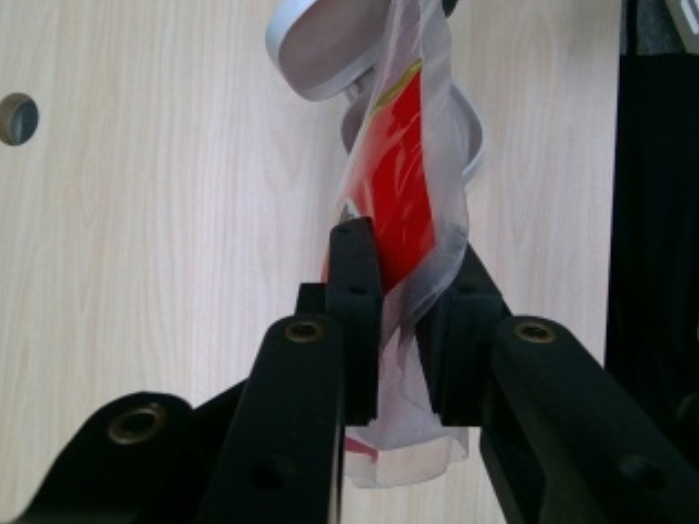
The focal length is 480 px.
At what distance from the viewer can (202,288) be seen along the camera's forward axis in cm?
40.4

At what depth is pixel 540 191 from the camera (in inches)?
13.80

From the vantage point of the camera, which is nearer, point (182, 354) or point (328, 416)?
point (328, 416)

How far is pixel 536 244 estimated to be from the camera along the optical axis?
0.350m

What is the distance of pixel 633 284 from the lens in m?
0.416

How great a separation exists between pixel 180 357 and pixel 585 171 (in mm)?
351

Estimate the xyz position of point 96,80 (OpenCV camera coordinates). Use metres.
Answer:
(-0.226, -0.162, 0.432)

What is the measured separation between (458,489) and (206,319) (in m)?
0.239

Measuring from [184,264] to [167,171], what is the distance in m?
0.082

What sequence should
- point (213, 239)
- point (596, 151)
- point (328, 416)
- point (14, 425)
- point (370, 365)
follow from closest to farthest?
point (328, 416) < point (370, 365) < point (596, 151) < point (213, 239) < point (14, 425)

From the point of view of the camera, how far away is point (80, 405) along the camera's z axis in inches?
16.66

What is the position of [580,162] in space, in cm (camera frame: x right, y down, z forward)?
(16.9, -7.3, 34.5)

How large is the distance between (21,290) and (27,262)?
0.027m

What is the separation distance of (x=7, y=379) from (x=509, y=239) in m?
0.453

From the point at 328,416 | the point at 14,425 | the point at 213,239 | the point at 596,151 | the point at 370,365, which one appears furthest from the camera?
the point at 14,425

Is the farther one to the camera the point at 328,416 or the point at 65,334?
the point at 65,334

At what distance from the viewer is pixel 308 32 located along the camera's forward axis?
0.220 metres

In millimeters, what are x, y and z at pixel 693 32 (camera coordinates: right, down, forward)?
(602, -402, 815)

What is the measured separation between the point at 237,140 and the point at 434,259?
1.137ft

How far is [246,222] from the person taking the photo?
0.398 meters

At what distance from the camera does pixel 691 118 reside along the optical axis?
404mm

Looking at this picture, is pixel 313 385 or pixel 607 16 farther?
pixel 607 16

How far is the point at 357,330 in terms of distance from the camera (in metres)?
0.085
